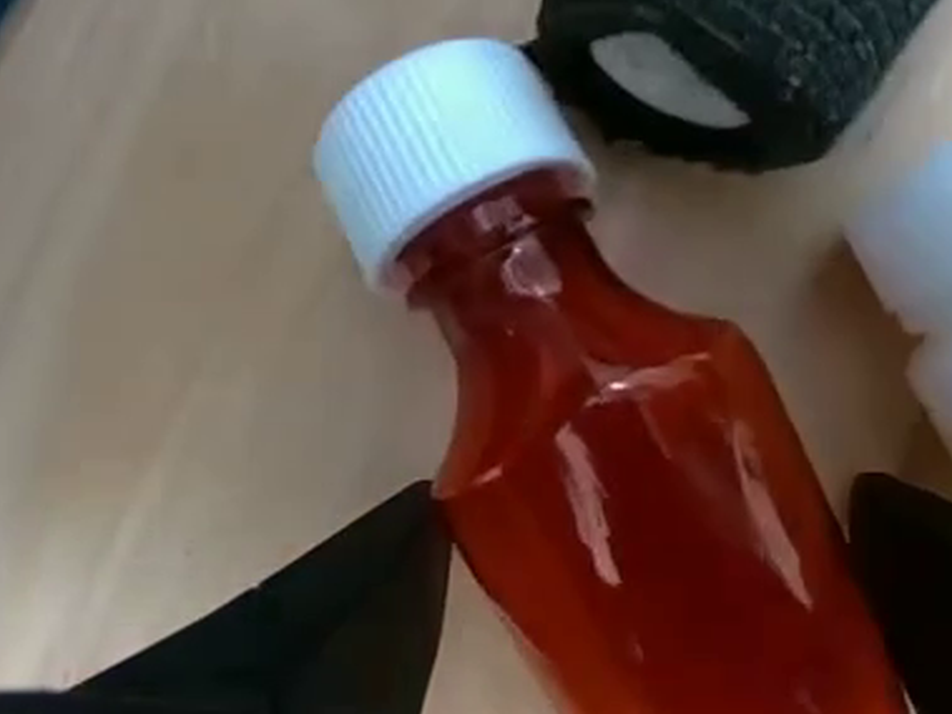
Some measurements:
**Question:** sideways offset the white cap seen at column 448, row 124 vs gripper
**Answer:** left 2 cm

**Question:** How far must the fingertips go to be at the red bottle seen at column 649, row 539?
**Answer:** roughly 3 cm

